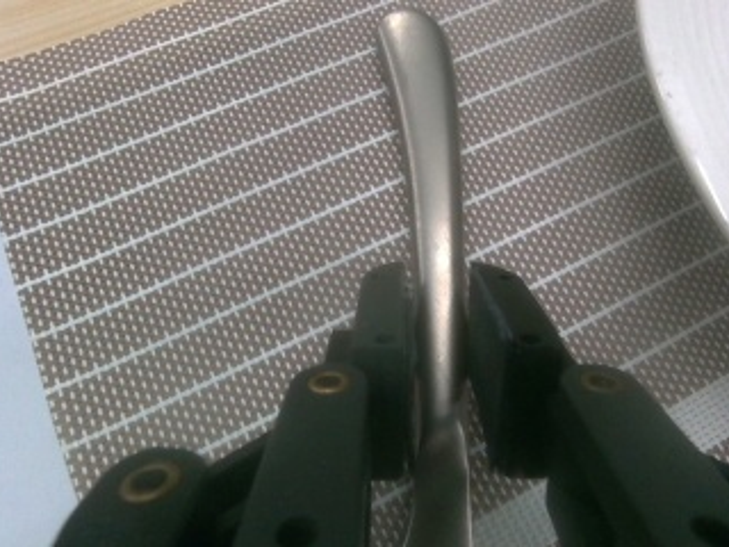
- Q: distance between the spot at pixel [582, 379] and the slim brushed-steel utensil handle at [424, 172]? A rough figure will do.
- about 6 cm
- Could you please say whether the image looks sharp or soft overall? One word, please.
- Soft
- Please give distance of the spot at pixel [238, 197] from the brown-and-white striped woven placemat at [190, 206]. A rough figure will do.
- about 1 cm
- I'd like to know which is nearer the camera: the spot at pixel [582, 379] or the spot at pixel [365, 240].
- the spot at pixel [582, 379]
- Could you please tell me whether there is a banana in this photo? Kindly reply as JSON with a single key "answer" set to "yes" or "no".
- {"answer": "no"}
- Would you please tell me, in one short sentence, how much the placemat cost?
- I'm sorry, but the photo can't tell me the placemat's price.
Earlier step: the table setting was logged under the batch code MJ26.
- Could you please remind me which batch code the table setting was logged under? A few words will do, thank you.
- Batch code MJ26
